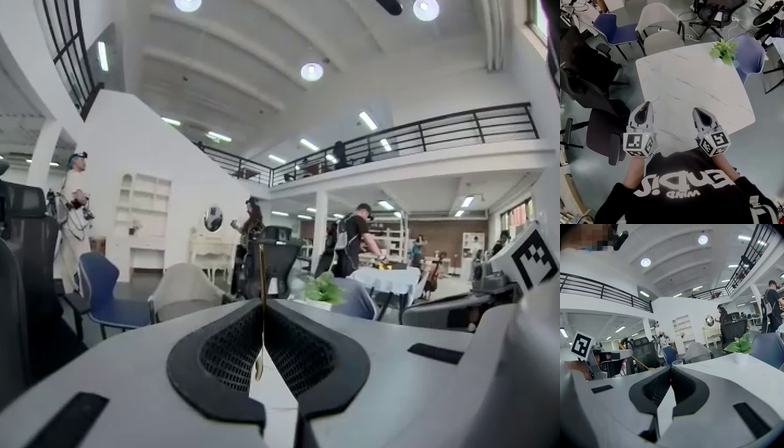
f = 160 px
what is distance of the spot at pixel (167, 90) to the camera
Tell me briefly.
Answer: About 3.93 meters.
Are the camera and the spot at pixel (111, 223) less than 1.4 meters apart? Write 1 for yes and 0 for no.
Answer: 0
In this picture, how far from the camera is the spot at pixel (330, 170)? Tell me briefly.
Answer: It's about 4.61 meters away.
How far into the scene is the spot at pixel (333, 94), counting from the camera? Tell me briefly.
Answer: Approximately 4.25 meters.
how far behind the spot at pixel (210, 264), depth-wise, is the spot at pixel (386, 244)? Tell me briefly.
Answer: My estimate is 1.54 meters.
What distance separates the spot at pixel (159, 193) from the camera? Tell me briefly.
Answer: About 2.48 meters from the camera.
